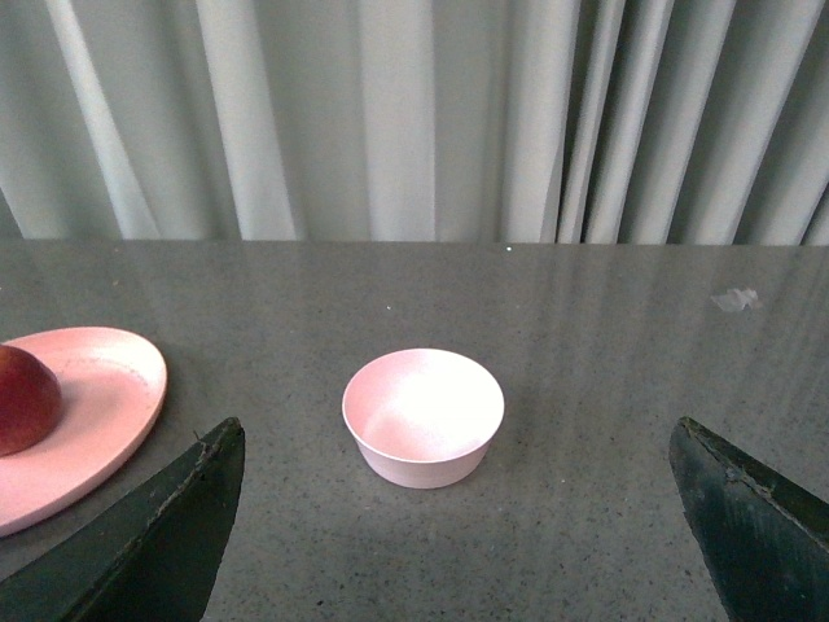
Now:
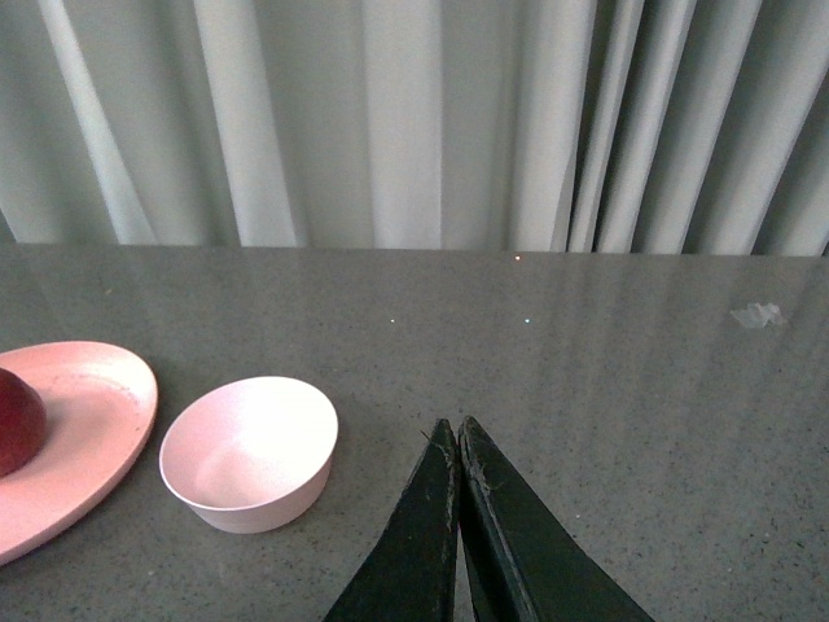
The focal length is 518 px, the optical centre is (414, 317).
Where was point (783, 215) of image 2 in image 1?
[761, 207]
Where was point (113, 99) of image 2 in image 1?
[119, 98]
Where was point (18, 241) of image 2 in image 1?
[25, 237]
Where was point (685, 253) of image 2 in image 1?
[670, 243]
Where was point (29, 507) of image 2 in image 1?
[49, 476]
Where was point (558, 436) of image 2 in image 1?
[546, 410]
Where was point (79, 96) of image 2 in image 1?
[86, 96]
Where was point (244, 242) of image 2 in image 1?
[245, 236]
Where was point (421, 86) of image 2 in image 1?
[415, 84]
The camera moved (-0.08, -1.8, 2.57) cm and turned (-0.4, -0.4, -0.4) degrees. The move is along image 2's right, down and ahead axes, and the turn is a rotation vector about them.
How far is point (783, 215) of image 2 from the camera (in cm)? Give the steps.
In image 1: (761, 207)
Lens distortion: small
Corrected for the turn = (761, 207) rotated by (0.4, 0.4, 0.4) degrees = (768, 205)
Parallax in x = 768 - 783 = -15 px
Pixels from centre = 768 - 414 = 354 px
Depth = (focal length * move right - pixels from centre * move ahead) / parallax = (518 * (-0.08) - 354 * 2.57) / (-15) = (-41.44 - 909.78) / (-15) = -951.22 / (-15) = 63.4 cm
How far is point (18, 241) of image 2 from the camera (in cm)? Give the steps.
In image 1: (25, 237)
Lens distortion: small
Corrected for the turn = (25, 237) rotated by (0.4, 0.4, 0.4) degrees = (31, 231)
Parallax in x = 31 - 18 = 13 px
Pixels from centre = 31 - 414 = -383 px
Depth = (focal length * move right - pixels from centre * move ahead) / parallax = (518 * (-0.08) - (-383) * 2.57) / 13 = (-41.44 - (-984.31)) / 13 = 942.87 / 13 = 72.5 cm
